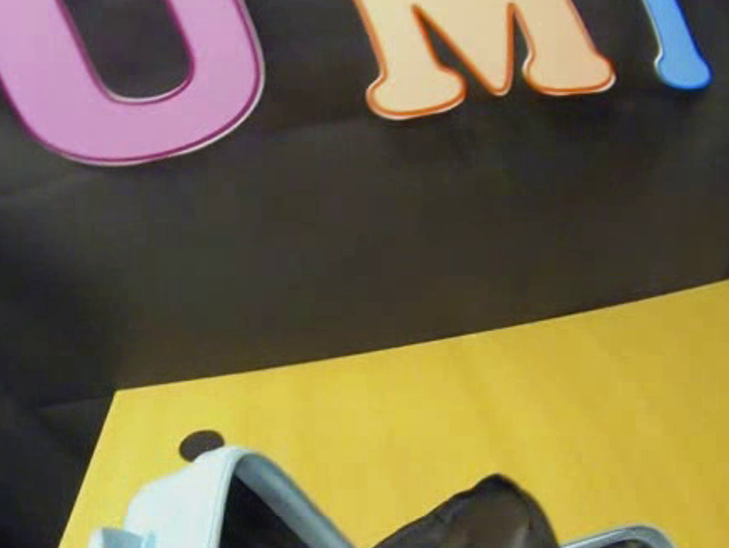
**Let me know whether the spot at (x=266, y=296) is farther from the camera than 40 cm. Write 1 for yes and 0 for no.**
1

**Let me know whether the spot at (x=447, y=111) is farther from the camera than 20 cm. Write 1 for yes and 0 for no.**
1

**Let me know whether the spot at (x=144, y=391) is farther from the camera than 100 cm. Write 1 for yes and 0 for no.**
0

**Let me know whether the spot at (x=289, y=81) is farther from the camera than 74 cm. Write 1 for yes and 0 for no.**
0

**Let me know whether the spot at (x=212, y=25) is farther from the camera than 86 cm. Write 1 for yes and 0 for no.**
0

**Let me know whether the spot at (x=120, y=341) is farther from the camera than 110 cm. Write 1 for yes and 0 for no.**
0

